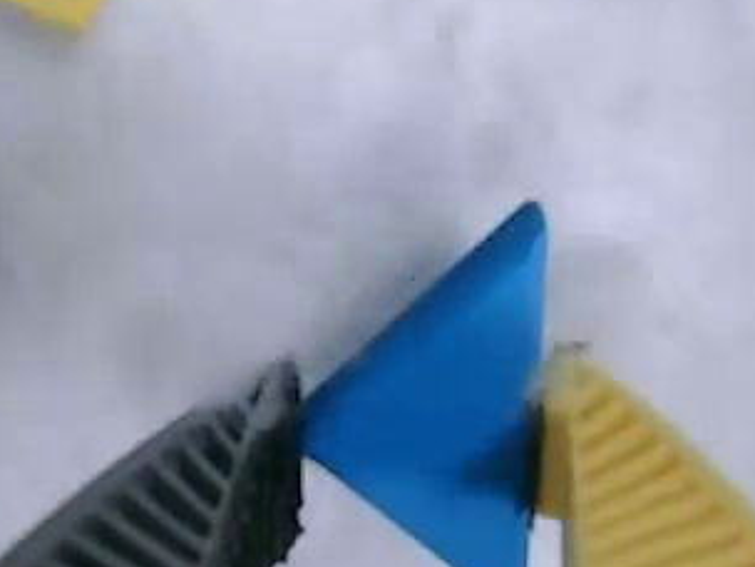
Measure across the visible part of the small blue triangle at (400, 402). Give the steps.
Actual size ≈ 2.3 cm
Endpoints: (312, 398), (530, 409)
Size in the image = √((530 − 312)² + (409 − 398)²) = 218 px
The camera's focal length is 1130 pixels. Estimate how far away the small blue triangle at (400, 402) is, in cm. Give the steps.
Distance from the camera = focal length × actual size ÷ size in the image = 1130 × 2.3 ÷ 218 = 11.9 cm
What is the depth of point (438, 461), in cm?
11.7
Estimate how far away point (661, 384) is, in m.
0.129
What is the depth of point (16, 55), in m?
0.110
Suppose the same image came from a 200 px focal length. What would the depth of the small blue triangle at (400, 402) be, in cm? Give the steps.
Distance from the camera = focal length × actual size ÷ size in the image = 200 × 2.3 ÷ 218 = 2.1 cm
